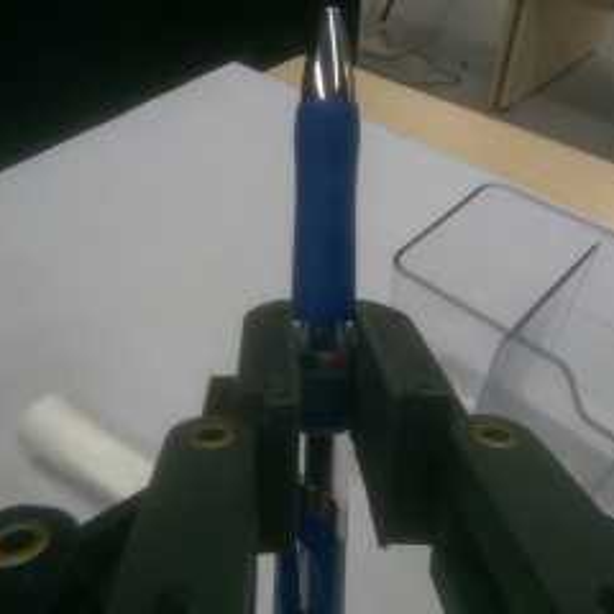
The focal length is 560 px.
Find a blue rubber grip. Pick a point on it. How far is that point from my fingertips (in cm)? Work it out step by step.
Where the fingertips would meet: pixel (316, 339), depth ≈ 11.2 cm
Blue rubber grip: pixel (328, 118), depth ≈ 8.2 cm
Ahead = object depth - fingertip depth = 8.2 - 11.2 = -3.0 cm
Right of the fingertips ≈ -0.1 cm
Down from the fingertips ≈ -3.4 cm
Total distance = sqrt(ahead^2 + right^2 + down^2) = sqrt((-3.0)^2 + (-0.1)^2 + (-3.4)^2) = 4.5 cm
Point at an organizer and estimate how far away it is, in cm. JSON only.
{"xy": [599, 341], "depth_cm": 20.9}
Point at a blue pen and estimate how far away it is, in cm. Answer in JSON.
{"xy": [308, 587], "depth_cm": 8.8}
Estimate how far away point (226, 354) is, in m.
0.288
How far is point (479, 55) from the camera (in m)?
1.916
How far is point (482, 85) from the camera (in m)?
1.774
